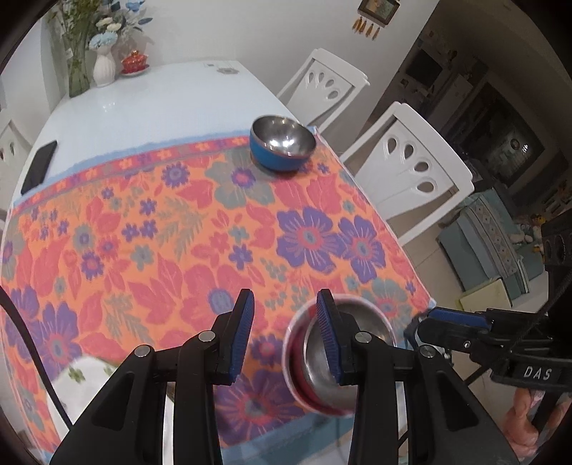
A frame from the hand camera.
> depth of the surface at (323, 410)
(Unit: inches)
6.3 in
> depth of the surface at (298, 264)
(Unit: inches)
12.1 in
> depth of the surface at (168, 252)
(Unit: inches)
10.2 in
> depth of the surface at (106, 202)
(Unit: inches)
10.2 in
> depth of the surface at (402, 89)
(Unit: inches)
111.8 in
> depth of the surface at (419, 215)
(Unit: inches)
71.3 in
> How far into the scene is the surface at (304, 93), counting from the camera? (Unit: inches)
30.4 in
